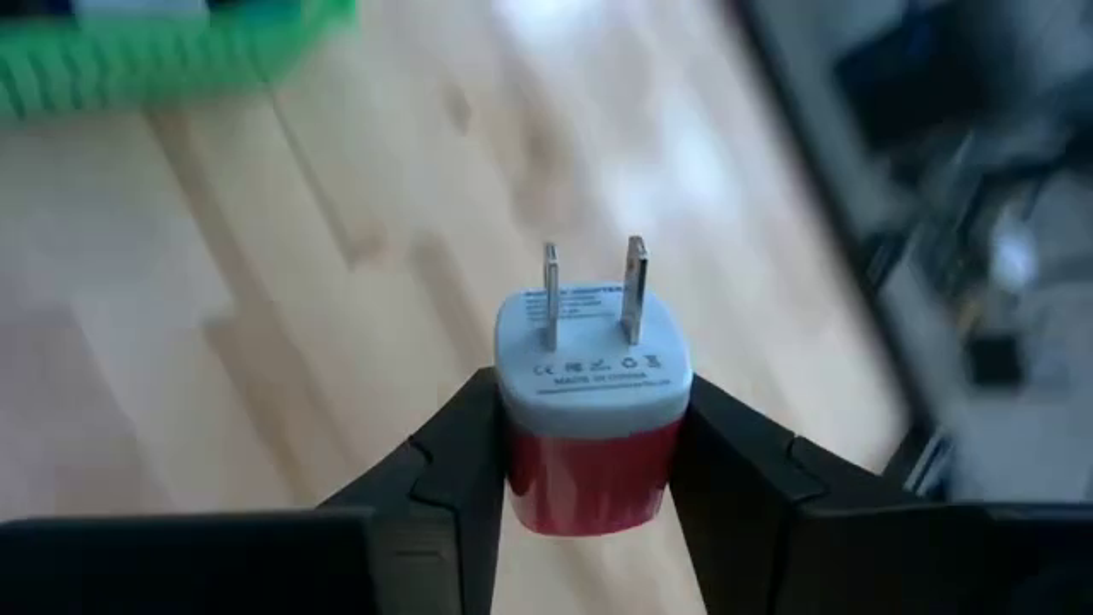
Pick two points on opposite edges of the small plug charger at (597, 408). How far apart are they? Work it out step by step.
True size ≈ 4.2 cm
Edge pixels: (583, 283), (612, 533)
Size in the image = √((612 − 583)² + (533 − 283)²) = 252 px
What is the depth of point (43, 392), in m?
0.163
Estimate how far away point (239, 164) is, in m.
0.206
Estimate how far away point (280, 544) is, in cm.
3.5
